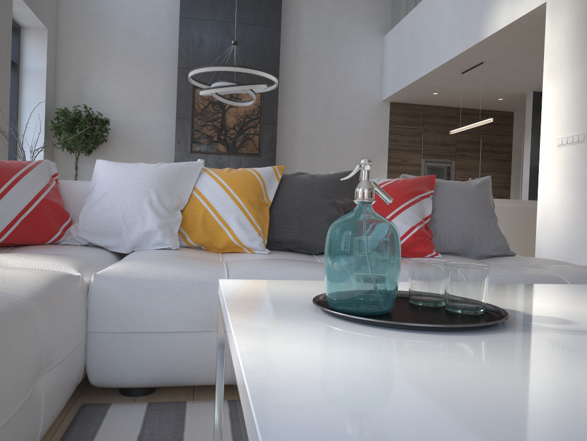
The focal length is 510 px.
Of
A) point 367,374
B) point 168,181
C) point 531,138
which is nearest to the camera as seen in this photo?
point 367,374

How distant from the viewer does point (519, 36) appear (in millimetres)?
5184

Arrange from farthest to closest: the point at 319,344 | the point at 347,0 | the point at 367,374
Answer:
the point at 347,0 > the point at 319,344 > the point at 367,374

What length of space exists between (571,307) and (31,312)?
110 cm

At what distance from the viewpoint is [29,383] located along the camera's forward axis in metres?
1.00

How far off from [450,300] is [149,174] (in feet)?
5.42

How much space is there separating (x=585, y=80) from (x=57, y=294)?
4.02 m

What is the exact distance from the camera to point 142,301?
154 cm

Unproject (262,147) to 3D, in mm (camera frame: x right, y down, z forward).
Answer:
(-463, -1103, 7673)

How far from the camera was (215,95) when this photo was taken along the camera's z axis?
19.2ft

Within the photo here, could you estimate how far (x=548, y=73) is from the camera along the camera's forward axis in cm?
428

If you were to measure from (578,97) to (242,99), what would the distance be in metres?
4.78

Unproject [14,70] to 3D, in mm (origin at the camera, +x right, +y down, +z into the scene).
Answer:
(-3775, -2025, 6867)

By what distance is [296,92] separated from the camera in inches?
318

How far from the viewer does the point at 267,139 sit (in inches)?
303

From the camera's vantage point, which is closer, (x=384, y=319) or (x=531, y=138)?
(x=384, y=319)

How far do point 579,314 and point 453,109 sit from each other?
8.20 m

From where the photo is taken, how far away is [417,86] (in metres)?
7.30

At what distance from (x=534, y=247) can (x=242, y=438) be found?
4.99 m

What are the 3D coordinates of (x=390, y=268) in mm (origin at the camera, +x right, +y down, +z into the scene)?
(156, 77, 821)

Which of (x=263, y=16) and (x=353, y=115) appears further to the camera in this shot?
(x=353, y=115)

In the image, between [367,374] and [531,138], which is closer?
[367,374]

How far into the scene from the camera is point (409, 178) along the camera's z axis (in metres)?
2.52
